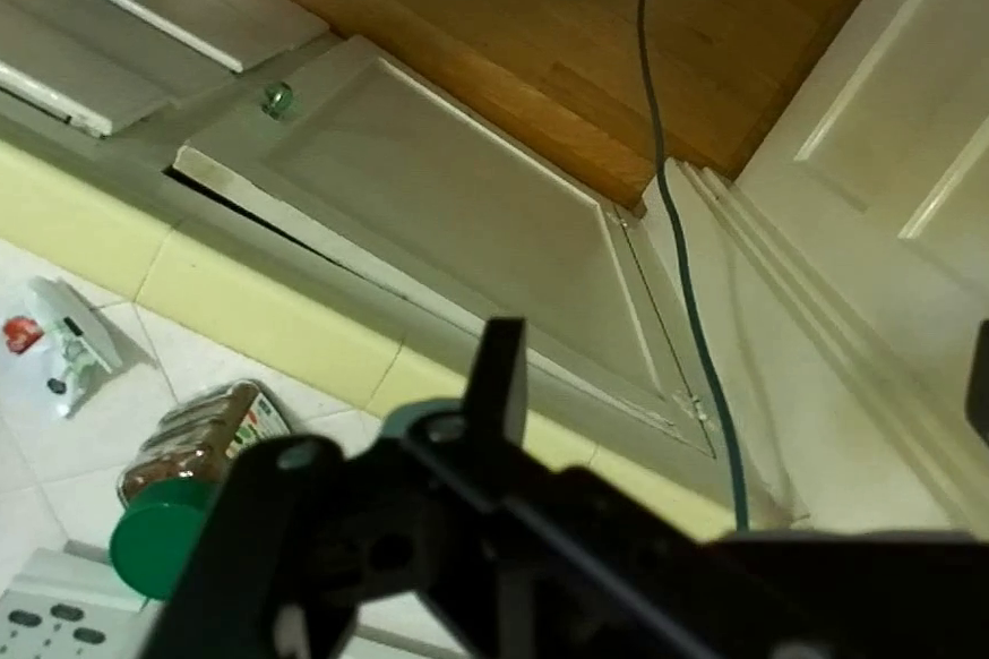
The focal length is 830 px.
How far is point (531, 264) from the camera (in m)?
0.864
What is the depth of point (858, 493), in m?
0.609
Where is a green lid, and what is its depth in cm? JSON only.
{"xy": [157, 530], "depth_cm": 43.3}
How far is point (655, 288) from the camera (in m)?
1.090
